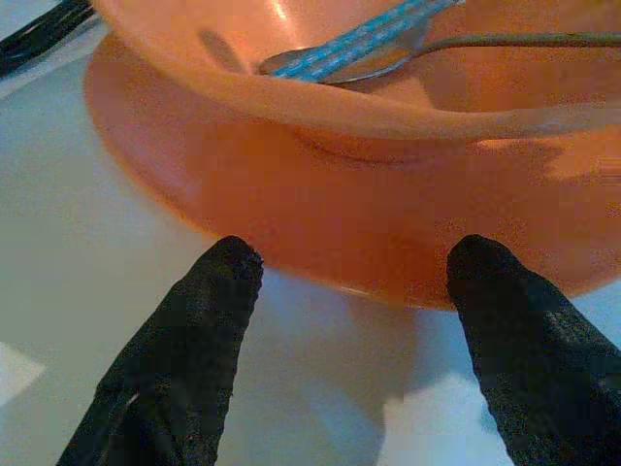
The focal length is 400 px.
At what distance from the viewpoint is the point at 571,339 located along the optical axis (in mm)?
62

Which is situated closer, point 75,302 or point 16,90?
point 75,302

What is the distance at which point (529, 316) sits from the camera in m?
0.07

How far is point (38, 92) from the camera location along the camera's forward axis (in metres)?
0.18

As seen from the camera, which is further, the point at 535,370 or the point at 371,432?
the point at 371,432

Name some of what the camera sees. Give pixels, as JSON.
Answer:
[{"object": "orange bowl", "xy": [388, 223]}]

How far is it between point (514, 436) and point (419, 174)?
8.4 centimetres

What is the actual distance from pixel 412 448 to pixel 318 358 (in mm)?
32

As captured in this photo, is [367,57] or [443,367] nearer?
[443,367]

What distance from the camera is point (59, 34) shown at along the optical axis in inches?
7.99

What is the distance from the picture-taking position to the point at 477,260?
89 millimetres

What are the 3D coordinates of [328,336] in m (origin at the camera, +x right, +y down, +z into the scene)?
(0.004, 0.029, 0.111)

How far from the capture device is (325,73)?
136mm

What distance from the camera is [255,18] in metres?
0.15

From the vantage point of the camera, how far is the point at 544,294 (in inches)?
2.79

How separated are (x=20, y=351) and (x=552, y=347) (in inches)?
5.32

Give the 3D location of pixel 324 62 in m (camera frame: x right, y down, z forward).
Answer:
(0.003, -0.061, 0.140)

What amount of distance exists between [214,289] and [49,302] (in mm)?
79
